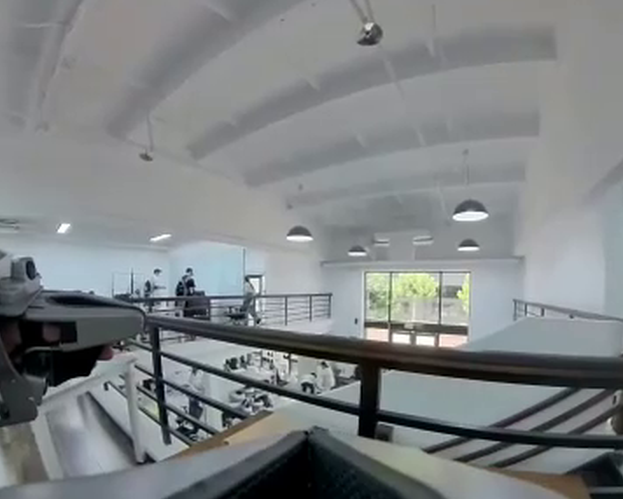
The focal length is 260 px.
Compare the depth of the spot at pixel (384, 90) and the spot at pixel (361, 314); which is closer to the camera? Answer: the spot at pixel (384, 90)
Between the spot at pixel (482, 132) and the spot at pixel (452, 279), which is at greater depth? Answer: the spot at pixel (452, 279)
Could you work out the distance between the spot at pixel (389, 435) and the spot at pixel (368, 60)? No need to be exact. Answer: 400 centimetres
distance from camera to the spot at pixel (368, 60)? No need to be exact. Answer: 290 centimetres
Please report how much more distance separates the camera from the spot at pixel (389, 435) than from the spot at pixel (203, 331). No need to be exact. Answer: 76 centimetres
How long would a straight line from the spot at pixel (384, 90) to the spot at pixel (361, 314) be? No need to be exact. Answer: 469 centimetres
